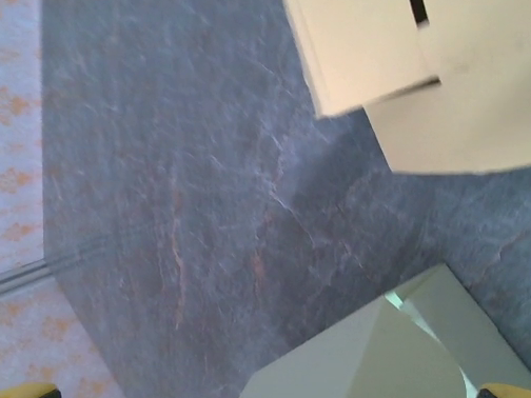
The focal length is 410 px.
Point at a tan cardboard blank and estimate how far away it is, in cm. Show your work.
Position in the image: (360, 54)
Edge pixels: (302, 59), (414, 21)
Apparent span = sqrt((414 - 302)**2 + (59 - 21)**2) = 118 px
True span ~ 4.5 cm
Depth = focal length * true span / apparent span = 410 * 4.5 / 118 = 15.6 cm
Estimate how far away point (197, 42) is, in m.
0.256
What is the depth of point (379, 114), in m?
0.173
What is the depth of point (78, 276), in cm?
64.8
